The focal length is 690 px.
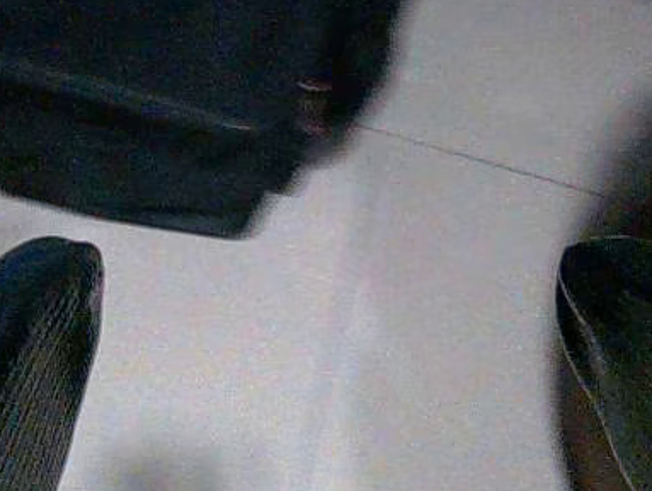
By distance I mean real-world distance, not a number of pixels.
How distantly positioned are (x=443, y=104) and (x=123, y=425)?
1.922 ft

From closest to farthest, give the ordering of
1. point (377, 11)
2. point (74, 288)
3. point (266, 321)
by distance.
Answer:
1. point (74, 288)
2. point (266, 321)
3. point (377, 11)

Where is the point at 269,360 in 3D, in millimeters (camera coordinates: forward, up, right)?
(744, -122, -61)

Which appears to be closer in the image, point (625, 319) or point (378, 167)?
point (625, 319)

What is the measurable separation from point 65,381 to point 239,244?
0.722 m

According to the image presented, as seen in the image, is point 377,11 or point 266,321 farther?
point 377,11

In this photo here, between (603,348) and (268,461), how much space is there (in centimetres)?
64.2

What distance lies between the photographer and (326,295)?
31.20 inches

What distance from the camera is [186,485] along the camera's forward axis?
67.0cm

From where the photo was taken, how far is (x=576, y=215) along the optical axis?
905 millimetres

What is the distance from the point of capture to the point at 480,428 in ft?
2.466

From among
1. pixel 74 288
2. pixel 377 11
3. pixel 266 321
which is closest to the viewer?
pixel 74 288

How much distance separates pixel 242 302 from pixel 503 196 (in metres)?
0.366

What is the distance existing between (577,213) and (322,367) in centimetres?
39.8

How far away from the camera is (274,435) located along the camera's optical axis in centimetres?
70.9

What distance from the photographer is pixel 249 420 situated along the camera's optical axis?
0.710m

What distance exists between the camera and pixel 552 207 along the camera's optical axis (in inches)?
35.60

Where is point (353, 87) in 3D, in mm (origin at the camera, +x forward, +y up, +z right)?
(851, 196, 33)

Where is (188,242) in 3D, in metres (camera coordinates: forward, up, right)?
(0.791, 0.004, -0.160)

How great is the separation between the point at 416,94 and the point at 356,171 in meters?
0.162

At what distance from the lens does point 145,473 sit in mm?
667

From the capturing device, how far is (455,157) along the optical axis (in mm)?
915

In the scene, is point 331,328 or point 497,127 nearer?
point 331,328
